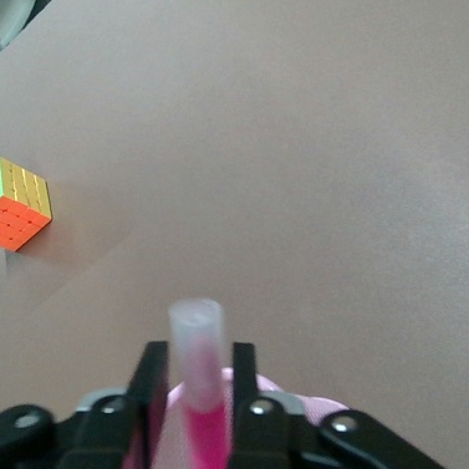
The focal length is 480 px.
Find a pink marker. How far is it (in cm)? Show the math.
Pixel: (197, 320)
Opposite edges: (182, 401), (223, 398)
Span in the image = √((223 - 182)² + (401 - 398)²) = 41 px
Actual span ≈ 1.3 cm
Distance = focal length × actual span / span in the image = 480 × 1.3 / 41 = 15.2 cm
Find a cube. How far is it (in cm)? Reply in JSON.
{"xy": [6, 209], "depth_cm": 45.7}
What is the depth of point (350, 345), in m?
0.278
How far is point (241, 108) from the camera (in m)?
0.402
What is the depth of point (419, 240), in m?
0.280
